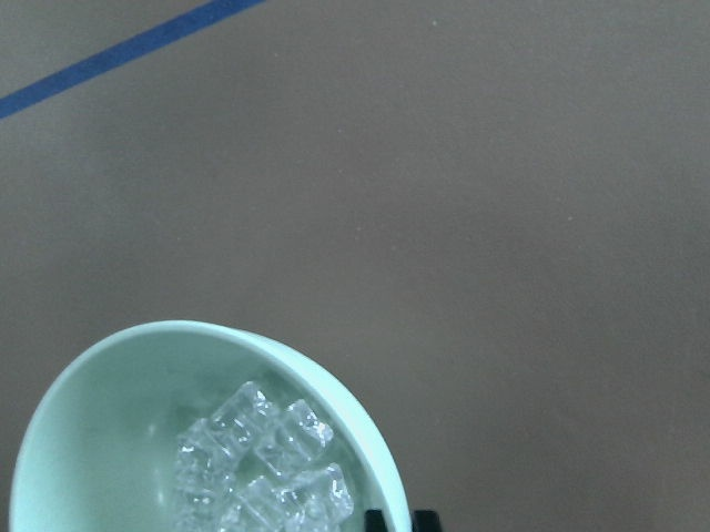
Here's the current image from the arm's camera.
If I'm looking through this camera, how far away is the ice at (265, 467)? Around 19.0 cm.
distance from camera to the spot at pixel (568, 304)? That's 17.4 cm.
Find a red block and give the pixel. No red block in view, so I can't say.
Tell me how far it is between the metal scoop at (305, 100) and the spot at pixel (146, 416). This photo doesn't show any metal scoop.
